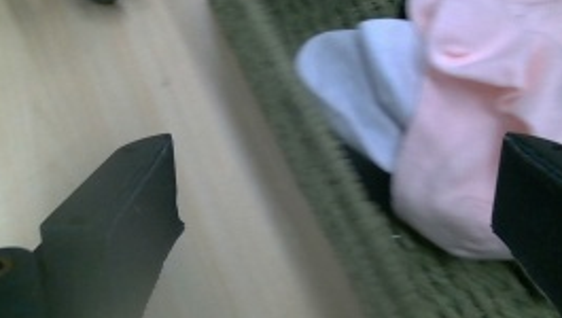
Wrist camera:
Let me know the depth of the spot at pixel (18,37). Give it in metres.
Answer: 0.300 m
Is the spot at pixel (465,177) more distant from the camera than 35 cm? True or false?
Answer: false
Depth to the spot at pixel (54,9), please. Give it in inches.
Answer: 11.9 in
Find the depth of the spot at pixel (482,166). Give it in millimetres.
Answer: 219 mm
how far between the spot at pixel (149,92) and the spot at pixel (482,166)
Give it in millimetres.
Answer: 194 mm
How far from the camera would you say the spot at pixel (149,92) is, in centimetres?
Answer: 28.3 cm
